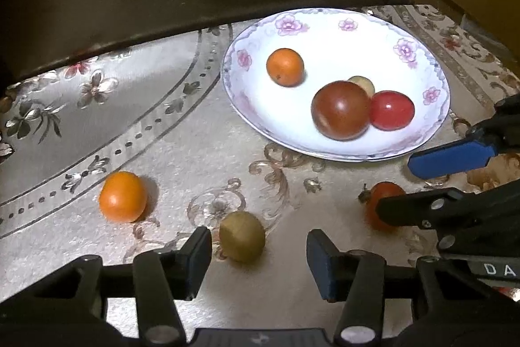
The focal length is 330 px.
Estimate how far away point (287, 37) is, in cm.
29.7
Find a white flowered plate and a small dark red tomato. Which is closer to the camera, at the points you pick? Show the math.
White flowered plate: at (339, 44), depth: about 29.7 cm
Small dark red tomato: at (391, 109), depth: about 22.3 cm
Comparison: 22.3 < 29.7
Closer: small dark red tomato
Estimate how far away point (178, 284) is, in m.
0.099
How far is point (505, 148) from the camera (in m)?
0.142
